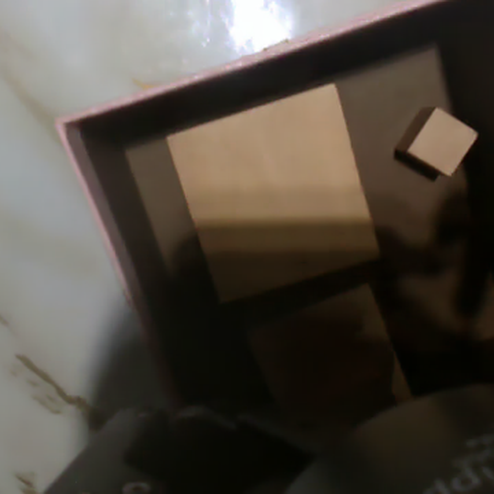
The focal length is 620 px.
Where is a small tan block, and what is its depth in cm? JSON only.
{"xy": [438, 139], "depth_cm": 24.2}
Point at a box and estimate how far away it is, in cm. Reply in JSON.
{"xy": [475, 279], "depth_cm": 28.0}
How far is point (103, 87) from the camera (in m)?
0.259
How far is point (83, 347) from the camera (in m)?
0.281
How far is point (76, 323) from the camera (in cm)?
27.9
